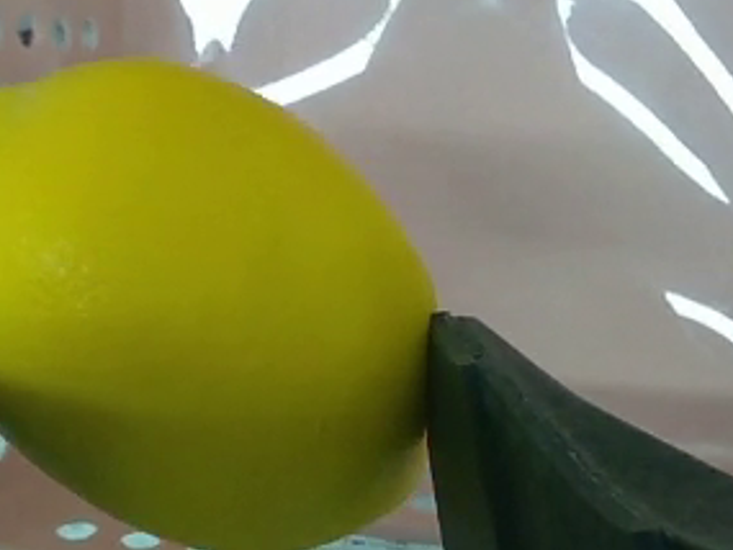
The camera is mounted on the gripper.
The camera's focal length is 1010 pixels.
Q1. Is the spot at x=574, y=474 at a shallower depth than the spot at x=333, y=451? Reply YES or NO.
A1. YES

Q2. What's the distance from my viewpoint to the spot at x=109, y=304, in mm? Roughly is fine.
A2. 116 mm

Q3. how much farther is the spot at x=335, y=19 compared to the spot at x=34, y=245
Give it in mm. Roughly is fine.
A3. 138 mm

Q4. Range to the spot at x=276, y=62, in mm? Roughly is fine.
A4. 258 mm

